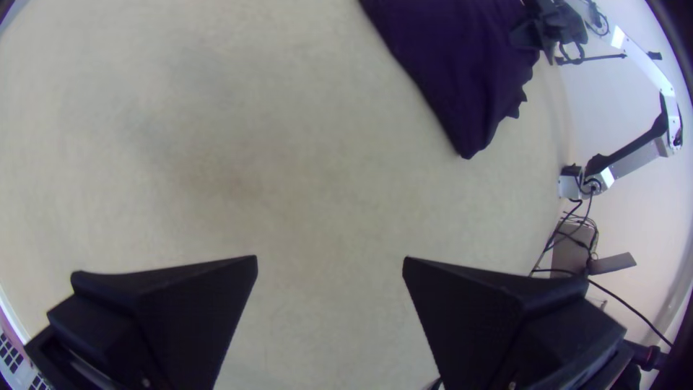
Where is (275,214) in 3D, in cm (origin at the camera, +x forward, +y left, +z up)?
(17.5, 3.8, -1.1)

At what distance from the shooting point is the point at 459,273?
0.221ft

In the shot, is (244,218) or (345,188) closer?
(244,218)

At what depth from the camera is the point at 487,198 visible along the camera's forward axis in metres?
0.26

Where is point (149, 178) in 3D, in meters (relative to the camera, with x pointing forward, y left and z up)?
(0.139, 0.124, 0.015)

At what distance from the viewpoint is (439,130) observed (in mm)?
223

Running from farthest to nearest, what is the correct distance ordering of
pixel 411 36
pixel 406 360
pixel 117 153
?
pixel 406 360, pixel 411 36, pixel 117 153

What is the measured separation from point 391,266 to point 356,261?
38 millimetres

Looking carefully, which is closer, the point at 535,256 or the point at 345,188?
the point at 345,188

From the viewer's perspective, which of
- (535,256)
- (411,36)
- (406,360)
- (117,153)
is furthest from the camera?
(535,256)

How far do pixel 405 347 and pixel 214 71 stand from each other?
1.052 ft

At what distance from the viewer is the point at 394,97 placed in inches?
7.95

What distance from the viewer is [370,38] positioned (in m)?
0.19

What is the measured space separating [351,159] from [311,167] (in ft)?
0.11

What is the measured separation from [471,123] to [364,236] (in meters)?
0.16

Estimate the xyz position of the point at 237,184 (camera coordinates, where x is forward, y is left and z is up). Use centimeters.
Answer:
(16.4, 6.3, 1.1)

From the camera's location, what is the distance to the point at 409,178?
0.21 metres

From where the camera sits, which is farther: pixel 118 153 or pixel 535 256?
pixel 535 256

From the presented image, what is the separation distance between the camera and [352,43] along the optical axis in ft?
0.60

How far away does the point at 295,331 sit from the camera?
188 millimetres

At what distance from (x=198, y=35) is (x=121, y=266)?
0.18 meters

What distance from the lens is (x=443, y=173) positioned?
0.754ft

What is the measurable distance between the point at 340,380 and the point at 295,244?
16.4 cm
